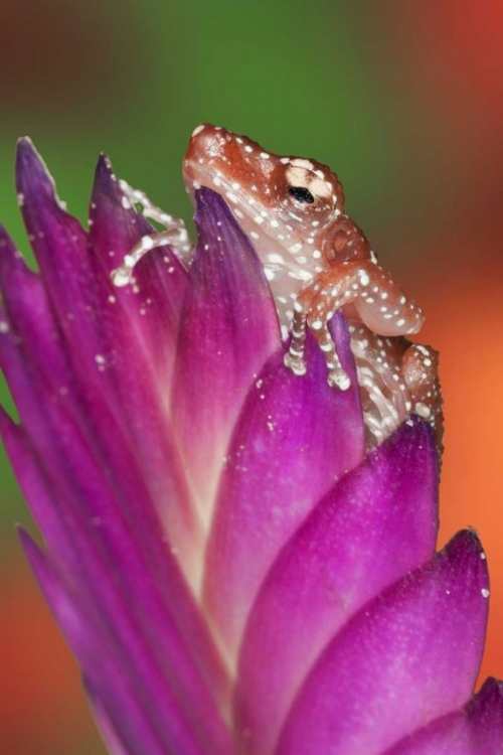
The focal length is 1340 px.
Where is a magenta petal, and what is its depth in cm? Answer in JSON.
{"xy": [102, 337], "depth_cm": 10.3}
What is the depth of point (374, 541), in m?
0.104
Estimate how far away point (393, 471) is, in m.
0.105
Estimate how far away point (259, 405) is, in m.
0.104
